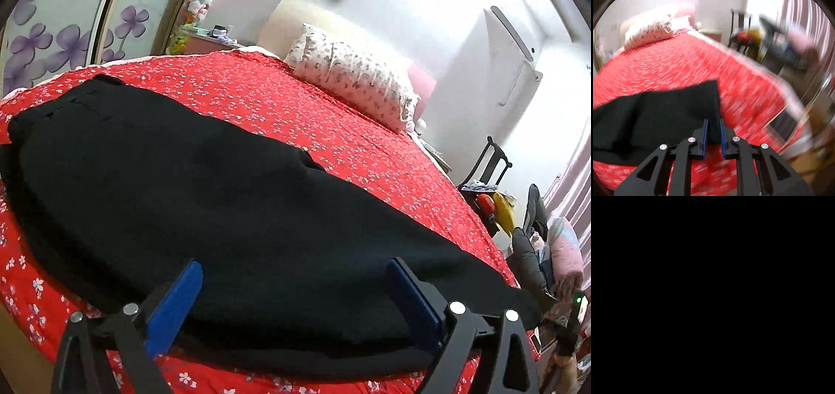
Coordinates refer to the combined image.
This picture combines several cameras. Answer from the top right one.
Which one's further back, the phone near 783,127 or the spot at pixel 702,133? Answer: The phone near 783,127
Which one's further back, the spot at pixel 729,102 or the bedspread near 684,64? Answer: The bedspread near 684,64
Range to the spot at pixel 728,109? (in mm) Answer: 206 mm
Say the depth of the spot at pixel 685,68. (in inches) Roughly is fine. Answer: 14 in
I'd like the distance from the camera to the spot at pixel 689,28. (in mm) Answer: 1200 mm
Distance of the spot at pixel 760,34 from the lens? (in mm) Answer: 1007 mm
